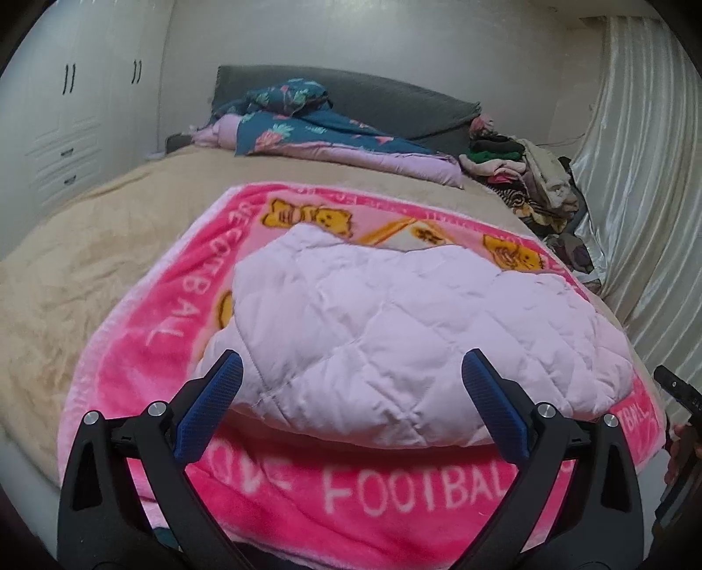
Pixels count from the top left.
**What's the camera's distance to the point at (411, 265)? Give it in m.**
0.313

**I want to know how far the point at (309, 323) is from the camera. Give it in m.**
0.198

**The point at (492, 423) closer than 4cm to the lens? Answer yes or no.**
No

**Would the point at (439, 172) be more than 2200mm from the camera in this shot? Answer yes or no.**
No

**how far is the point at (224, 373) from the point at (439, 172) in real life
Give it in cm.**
142.6

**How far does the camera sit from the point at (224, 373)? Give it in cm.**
9.4

